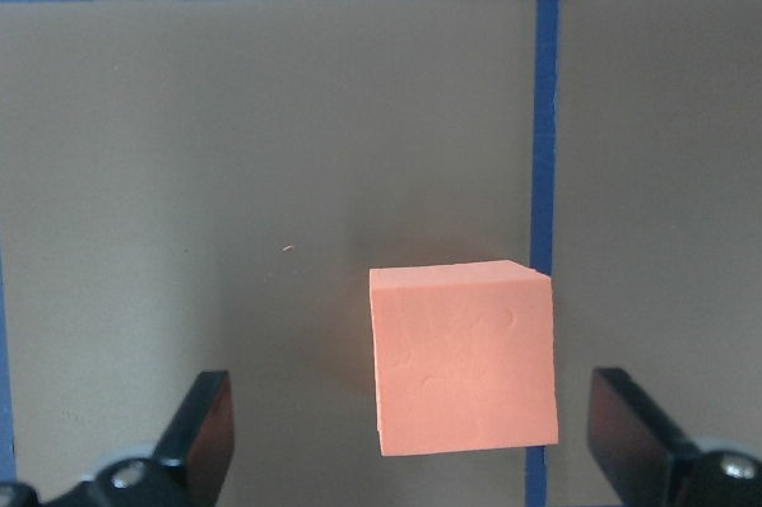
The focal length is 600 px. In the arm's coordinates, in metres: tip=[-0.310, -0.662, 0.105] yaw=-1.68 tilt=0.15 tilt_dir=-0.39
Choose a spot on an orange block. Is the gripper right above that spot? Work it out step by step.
Orange block: pixel (461, 330)
Going straight down, the gripper lands at: (397, 348)
Error right in the image ≈ 0.022 m
Error up in the image ≈ 0.005 m
Image right, in the arm's axes = (cos(yaw), sin(yaw)) = (cos(-1.68), sin(-1.68)) = (-0.109, -0.994)
Image up, in the arm's axes = (-sin(yaw), cos(yaw)) = (0.994, -0.109)
Move = error right × image right + error up × image up = 0.022 × (-0.109, -0.994) + 0.005 × (0.994, -0.109) = (0.003, -0.022) m
Target = tip + move = (-0.310, -0.662) + (0.003, -0.022) = (-0.307, -0.684) m
Distance to move = √(0.003² + (-0.022)²) = 0.022 m
Lined up (within 0.02 m)? 0.022 ≥ 0.02, so no
